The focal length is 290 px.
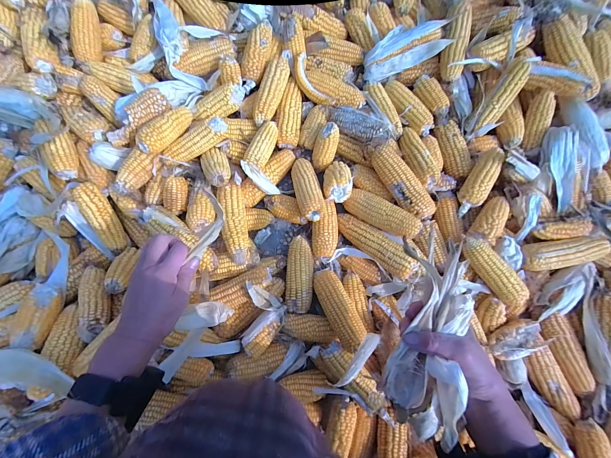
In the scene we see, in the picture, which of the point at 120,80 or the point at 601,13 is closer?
the point at 120,80

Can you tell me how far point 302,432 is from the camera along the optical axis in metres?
0.184

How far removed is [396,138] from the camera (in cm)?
61.0

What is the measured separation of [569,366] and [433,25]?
28.32 inches

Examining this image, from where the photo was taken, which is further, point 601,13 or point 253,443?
point 601,13

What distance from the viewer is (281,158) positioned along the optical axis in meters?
0.583

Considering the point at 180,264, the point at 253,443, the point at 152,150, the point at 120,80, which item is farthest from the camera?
the point at 120,80

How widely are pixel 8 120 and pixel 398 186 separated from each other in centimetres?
74.0

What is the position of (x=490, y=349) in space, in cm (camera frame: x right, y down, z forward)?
(31.9, 20.8, 49.4)

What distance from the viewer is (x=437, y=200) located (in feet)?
1.930

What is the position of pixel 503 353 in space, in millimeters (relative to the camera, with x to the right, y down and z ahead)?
(335, 210, 485)

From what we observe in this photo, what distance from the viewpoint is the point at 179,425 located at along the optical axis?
6.78 inches

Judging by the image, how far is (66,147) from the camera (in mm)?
538

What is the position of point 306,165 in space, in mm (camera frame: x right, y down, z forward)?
(3, -127, 574)

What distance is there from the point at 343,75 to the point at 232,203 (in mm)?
386

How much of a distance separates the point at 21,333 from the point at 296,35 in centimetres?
71.9

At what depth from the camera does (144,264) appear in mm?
354

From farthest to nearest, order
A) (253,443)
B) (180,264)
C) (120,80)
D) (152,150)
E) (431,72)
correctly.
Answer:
1. (431,72)
2. (120,80)
3. (152,150)
4. (180,264)
5. (253,443)

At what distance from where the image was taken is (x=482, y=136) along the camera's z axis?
612 mm

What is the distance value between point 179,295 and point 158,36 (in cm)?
50.0

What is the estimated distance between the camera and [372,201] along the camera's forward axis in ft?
1.771

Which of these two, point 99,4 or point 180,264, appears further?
point 99,4

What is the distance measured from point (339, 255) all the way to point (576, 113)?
0.585 metres
